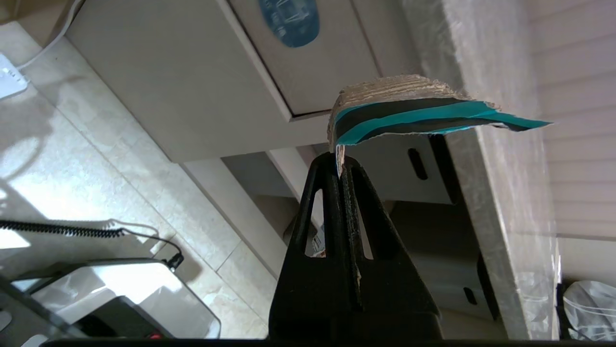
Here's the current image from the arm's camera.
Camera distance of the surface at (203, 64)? 54.9 centimetres.
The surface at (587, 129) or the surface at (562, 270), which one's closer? The surface at (587, 129).
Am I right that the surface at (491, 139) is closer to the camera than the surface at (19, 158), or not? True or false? True.
